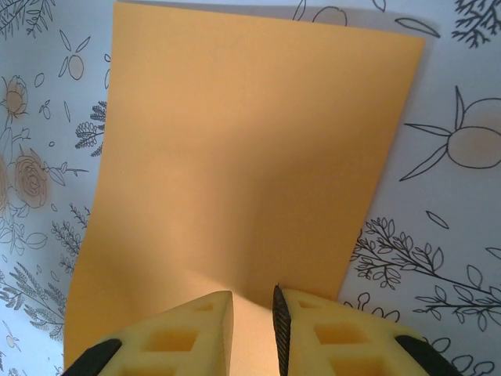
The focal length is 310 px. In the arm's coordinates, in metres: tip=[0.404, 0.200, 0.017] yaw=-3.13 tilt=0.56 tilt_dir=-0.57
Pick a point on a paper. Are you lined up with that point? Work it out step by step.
Paper: at (251, 124)
Spot straight below the gripper: (262, 298)
Offset right in the picture ≈ -0.001 m
Offset up in the picture ≈ 0.054 m
Picture right, in the arm's axes = (cos(yaw), sin(yaw)) = (cos(-3.13), sin(-3.13)) = (-1.000, -0.012)
Picture up, in the arm's axes = (-sin(yaw), cos(yaw)) = (0.012, -1.000)
Move = offset right · picture right + offset up · picture up = -0.001 · (-1.000, -0.012) + 0.054 · (0.012, -1.000) = (0.002, -0.054) m
New position = tip + move = (0.404, 0.200) + (0.002, -0.054) = (0.406, 0.146) m
Length of the move = √(0.002² + (-0.054)²) = 0.054 m
Lined up (within 0.02 m)? 0.054 ≥ 0.02, so no
